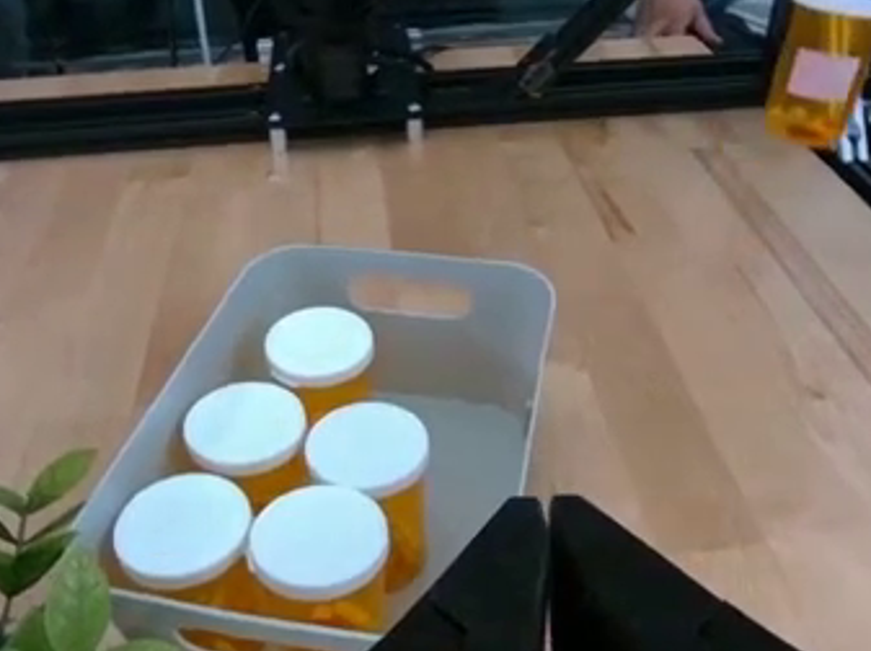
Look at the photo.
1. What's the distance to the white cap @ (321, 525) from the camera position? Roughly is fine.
0.26 m
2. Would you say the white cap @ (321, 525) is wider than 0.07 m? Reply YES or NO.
NO
